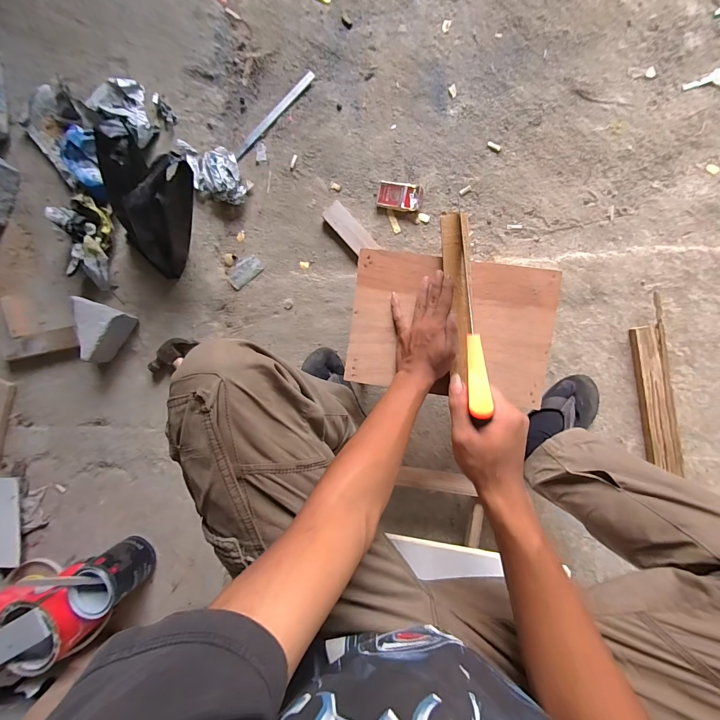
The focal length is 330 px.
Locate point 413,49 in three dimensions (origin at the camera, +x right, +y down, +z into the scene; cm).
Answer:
(11.9, -69.2, 73.9)

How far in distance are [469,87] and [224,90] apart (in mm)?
566

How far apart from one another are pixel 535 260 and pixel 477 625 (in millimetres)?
677

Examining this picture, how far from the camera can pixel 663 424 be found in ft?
2.21

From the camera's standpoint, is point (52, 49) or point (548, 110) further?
point (52, 49)

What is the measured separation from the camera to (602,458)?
54.0cm

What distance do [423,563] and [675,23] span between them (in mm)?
1142

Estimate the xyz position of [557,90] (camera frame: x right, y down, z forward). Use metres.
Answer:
(0.425, -0.580, 0.713)

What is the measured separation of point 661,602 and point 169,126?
3.847ft

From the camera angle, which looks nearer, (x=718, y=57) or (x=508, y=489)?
(x=508, y=489)

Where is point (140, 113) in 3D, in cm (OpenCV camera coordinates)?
(-49.7, -55.7, 75.1)

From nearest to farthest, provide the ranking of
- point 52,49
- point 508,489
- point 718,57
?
point 508,489 → point 718,57 → point 52,49

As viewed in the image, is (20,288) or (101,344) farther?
(20,288)

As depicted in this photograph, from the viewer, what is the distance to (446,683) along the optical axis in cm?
24.9

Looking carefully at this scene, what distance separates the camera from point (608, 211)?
710 millimetres

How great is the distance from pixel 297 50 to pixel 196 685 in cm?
107.4

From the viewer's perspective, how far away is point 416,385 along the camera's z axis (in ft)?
1.56

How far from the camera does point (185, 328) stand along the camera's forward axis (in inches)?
30.90

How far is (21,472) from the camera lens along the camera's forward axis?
0.84 metres

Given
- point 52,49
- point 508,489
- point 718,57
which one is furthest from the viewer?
point 52,49

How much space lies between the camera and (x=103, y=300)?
0.79 metres

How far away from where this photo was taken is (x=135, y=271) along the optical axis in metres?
0.80

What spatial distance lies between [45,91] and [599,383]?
4.705 feet
